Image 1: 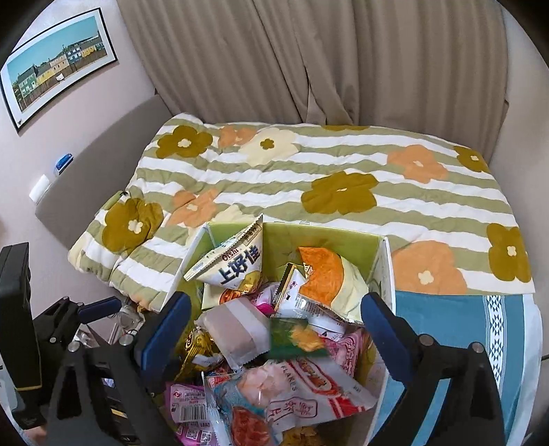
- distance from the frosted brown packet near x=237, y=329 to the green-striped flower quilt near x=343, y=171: 27.9 in
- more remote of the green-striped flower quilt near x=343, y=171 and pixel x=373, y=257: the green-striped flower quilt near x=343, y=171
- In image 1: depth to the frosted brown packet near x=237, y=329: 8.0 in
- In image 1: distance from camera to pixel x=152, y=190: 32.2 in
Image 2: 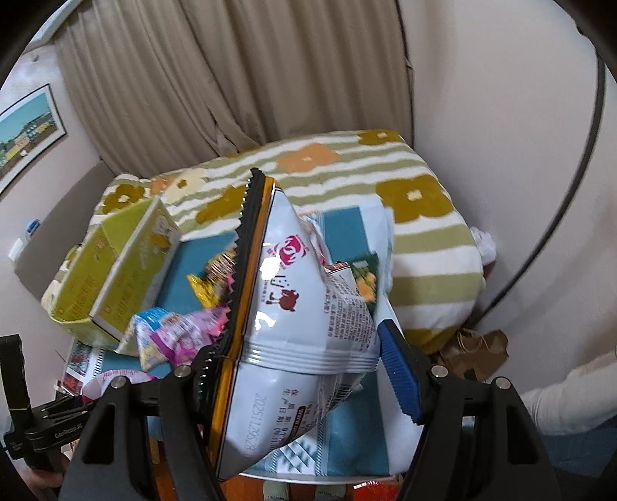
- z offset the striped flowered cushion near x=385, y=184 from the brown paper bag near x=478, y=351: 7.8 in
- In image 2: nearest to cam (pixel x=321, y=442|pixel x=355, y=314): pixel x=355, y=314
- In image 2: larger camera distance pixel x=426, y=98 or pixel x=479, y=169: pixel x=426, y=98
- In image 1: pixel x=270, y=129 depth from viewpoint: 39.8 in
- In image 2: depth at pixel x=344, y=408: 8.9 in
